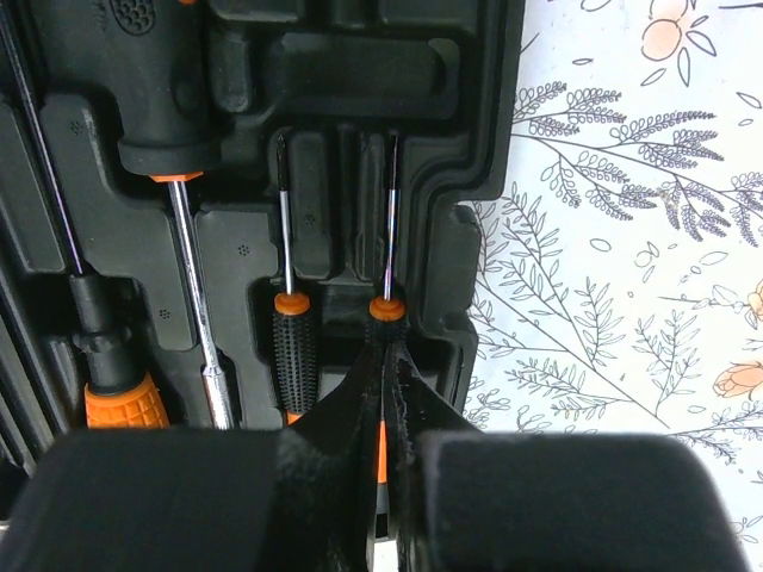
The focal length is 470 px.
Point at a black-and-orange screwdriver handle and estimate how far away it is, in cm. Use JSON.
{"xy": [155, 36], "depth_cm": 10.1}
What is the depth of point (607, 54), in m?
0.128
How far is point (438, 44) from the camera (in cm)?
12.1
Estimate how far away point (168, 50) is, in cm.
10.3
